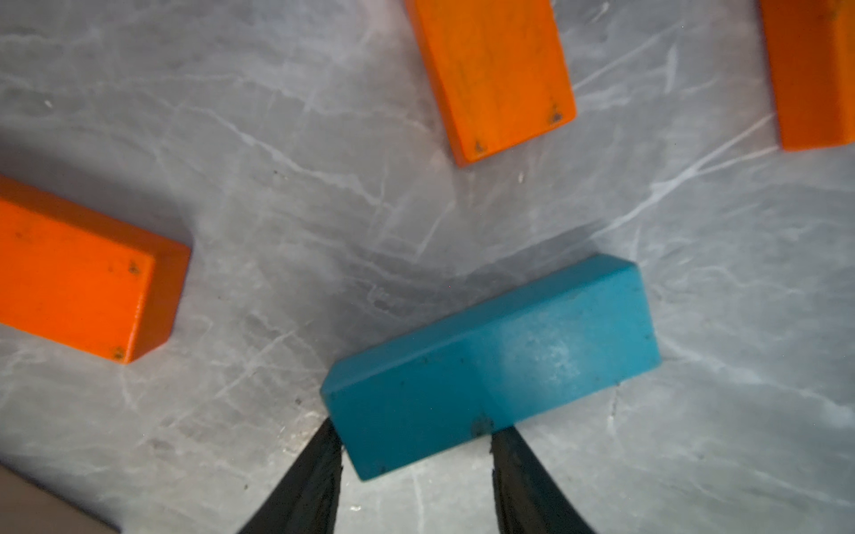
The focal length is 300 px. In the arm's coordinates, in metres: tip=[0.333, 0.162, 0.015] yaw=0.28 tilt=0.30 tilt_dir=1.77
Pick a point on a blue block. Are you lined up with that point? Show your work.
Blue block: pixel (547, 343)
Where the gripper would land: (420, 431)
Offset right in the image ≈ 0.034 m
Offset up in the image ≈ 0.032 m
Image right, in the arm's axes = (cos(yaw), sin(yaw)) = (cos(0.28), sin(0.28)) = (0.961, 0.276)
Image up, in the arm's axes = (-sin(yaw), cos(yaw)) = (-0.276, 0.961)
Move = offset right × image right + offset up × image up = 0.034 × (0.961, 0.276) + 0.032 × (-0.276, 0.961) = (0.024, 0.040) m
Goal = tip + move = (0.333, 0.162) + (0.024, 0.040) = (0.357, 0.202) m
Distance to move = √(0.024² + 0.040²) = 0.047 m
Lined up (within 0.02 m)? 0.047 ≥ 0.02, so no
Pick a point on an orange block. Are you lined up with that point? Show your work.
Orange block: pixel (90, 273)
Where the gripper would land: (420, 431)
Offset right in the image ≈ -0.082 m
Offset up in the image ≈ 0.050 m
Image right, in the arm's axes = (cos(yaw), sin(yaw)) = (cos(0.28), sin(0.28)) = (0.961, 0.276)
Image up, in the arm's axes = (-sin(yaw), cos(yaw)) = (-0.276, 0.961)
Move = offset right × image right + offset up × image up = -0.082 × (0.961, 0.276) + 0.050 × (-0.276, 0.961) = (-0.093, 0.025) m
Goal = tip + move = (0.333, 0.162) + (-0.093, 0.025) = (0.240, 0.187) m
Distance to move = √((-0.093)² + 0.025²) = 0.096 m
Lined up (within 0.02 m)? 0.096 ≥ 0.02, so no
